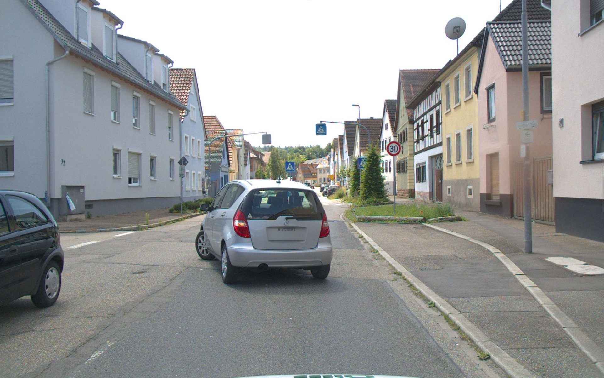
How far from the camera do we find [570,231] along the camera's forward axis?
12.5 metres

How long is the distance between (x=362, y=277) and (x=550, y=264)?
10.5ft

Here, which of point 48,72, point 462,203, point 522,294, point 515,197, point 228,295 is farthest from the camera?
point 462,203

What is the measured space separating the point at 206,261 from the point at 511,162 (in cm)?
1263

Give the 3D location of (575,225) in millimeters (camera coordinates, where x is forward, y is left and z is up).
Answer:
(12298, -6500, -915)

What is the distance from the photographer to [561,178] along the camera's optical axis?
13.0 meters

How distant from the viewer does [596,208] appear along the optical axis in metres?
11.2

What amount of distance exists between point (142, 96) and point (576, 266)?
81.5 ft

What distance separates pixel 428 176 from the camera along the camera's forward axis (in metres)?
34.5

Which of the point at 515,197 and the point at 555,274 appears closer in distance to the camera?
the point at 555,274

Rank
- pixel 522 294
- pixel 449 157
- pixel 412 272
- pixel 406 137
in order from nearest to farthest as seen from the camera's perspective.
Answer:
1. pixel 522 294
2. pixel 412 272
3. pixel 449 157
4. pixel 406 137

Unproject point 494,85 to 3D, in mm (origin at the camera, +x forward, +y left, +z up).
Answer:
(19812, -7332, 3712)

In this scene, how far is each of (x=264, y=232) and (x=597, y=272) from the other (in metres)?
5.12

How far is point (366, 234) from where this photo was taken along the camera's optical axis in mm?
15572

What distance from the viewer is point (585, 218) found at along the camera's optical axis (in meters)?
11.7

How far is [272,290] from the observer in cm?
750

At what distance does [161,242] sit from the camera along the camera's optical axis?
45.4 feet

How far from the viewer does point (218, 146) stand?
51.7m

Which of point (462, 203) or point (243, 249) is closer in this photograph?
point (243, 249)

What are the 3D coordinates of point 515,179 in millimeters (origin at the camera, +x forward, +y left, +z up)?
(18304, -7503, 239)

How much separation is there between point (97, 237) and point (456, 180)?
18618 millimetres

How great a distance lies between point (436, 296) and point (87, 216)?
19019 millimetres

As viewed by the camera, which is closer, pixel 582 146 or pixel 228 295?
pixel 228 295
